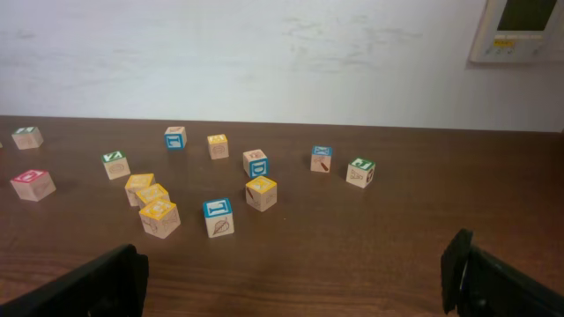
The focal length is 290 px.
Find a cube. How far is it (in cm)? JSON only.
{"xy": [33, 186], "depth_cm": 38.0}
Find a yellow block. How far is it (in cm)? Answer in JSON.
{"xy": [261, 184], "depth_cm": 37.2}
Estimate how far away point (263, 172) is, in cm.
44.0
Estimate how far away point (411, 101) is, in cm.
59.3
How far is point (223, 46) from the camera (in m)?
0.56
